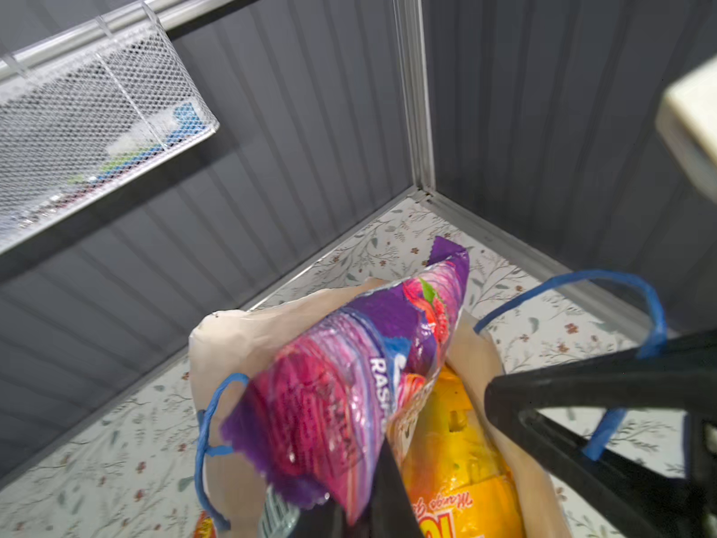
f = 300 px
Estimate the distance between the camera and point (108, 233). Looking through the camera, point (108, 233) is about 0.47m away.
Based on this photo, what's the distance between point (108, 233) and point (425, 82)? Going straight from point (108, 233) to point (425, 82) covers 0.62m.
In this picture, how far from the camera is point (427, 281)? The distance between the camera and point (427, 281) comes out to 0.14m.
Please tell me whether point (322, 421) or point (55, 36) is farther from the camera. Checking point (322, 421) against point (55, 36), the farther from the camera turns out to be point (55, 36).
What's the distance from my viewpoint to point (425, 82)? The depth of point (425, 82) is 0.61m.
